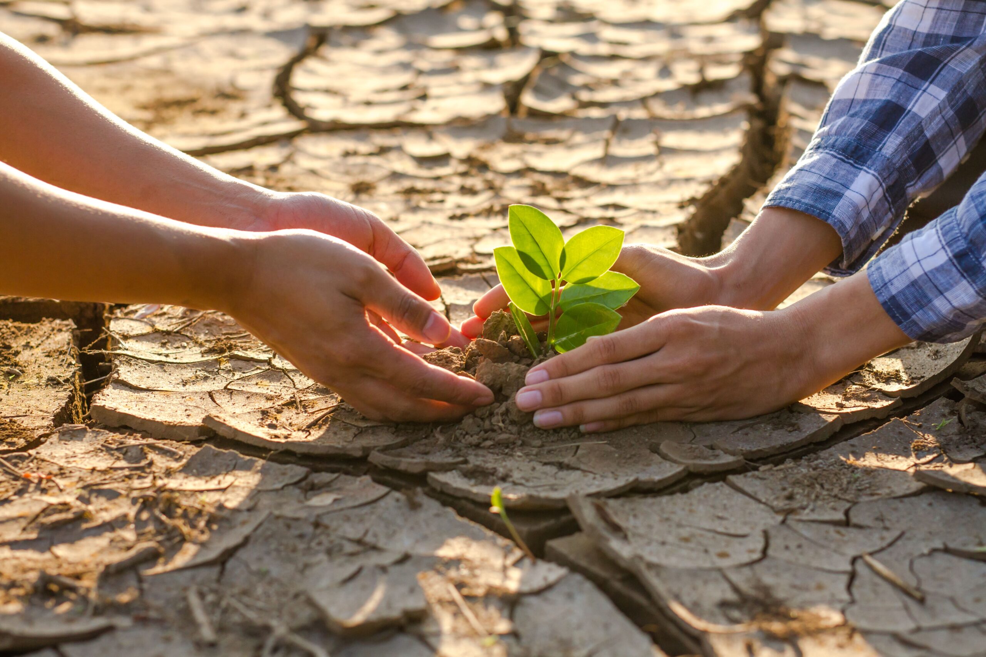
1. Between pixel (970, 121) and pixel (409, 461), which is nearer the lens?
Pixel (409, 461)
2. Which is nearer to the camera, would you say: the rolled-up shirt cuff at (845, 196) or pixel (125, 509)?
Pixel (125, 509)
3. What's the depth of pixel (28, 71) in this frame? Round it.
Roughly 29 inches
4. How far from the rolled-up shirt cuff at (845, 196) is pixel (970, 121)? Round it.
Roughly 4 inches
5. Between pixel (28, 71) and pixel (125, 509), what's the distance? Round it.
Roughly 11 inches
